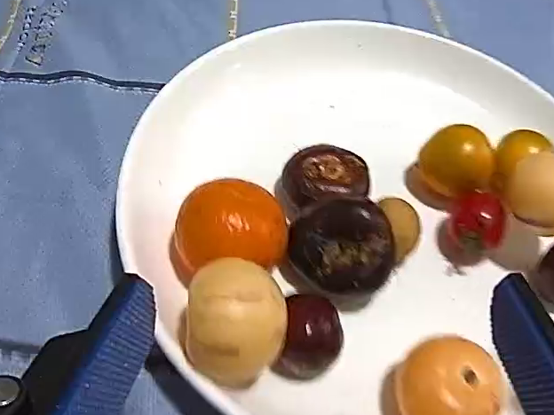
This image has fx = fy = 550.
(1) Measured from the dark maroon fruit at column 312, row 321, is the white plate at column 371, row 90 up or down in the camera frame?
Solution: up
(2) Against the pale yellow round fruit at column 233, row 301, is the white plate at column 371, row 90 down or up in the picture?
Solution: up
(3) Is the pale yellow round fruit at column 233, row 301 less wide than 3 in? Write 1 for yes and 0 for no.
Solution: 1
(4) To get to the pale yellow round fruit at column 233, row 301, must the white plate at column 371, row 90 move right or left in the picture?
Solution: left
(5) To end up at the white plate at column 371, row 90, does the pale yellow round fruit at column 233, row 301 have to move farther from the camera or closer to it?
Solution: farther
(6) The white plate at column 371, row 90 stays put while the dark maroon fruit at column 312, row 321 is moved to it. Is that move closer to the camera or farther from the camera?
Solution: farther
